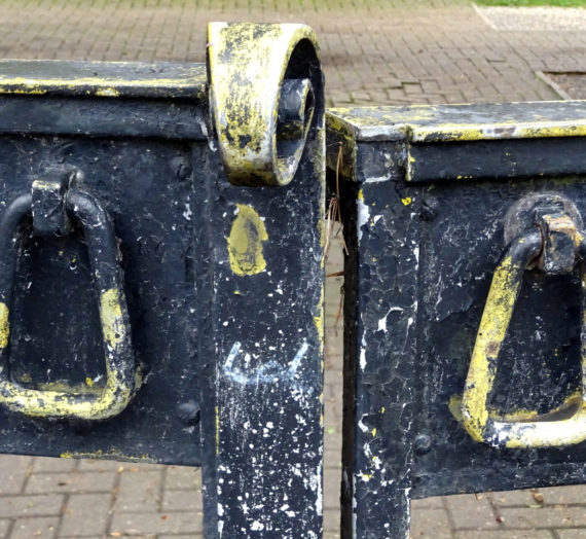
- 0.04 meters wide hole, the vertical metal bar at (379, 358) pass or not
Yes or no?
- no
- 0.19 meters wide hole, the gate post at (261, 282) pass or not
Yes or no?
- yes
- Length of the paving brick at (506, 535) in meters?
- 0.184 meters
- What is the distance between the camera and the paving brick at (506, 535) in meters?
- 2.116 meters
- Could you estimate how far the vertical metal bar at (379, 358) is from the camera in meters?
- 1.139 meters
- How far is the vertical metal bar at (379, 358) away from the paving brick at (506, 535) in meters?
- 1.060 meters
